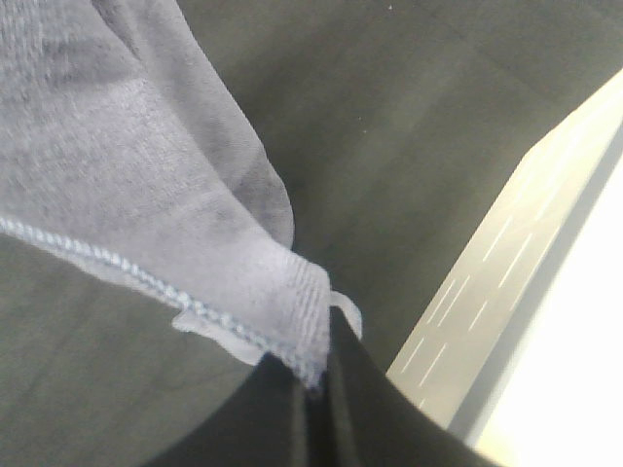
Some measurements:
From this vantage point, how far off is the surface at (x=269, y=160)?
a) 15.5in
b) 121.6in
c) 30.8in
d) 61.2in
a
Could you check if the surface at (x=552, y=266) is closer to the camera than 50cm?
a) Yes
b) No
a
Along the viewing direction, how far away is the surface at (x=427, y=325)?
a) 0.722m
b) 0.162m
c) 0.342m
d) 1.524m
c
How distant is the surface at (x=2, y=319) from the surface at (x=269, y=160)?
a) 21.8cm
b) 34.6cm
a
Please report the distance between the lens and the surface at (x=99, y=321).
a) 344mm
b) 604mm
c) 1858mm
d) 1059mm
a
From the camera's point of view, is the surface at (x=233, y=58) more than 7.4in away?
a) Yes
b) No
a
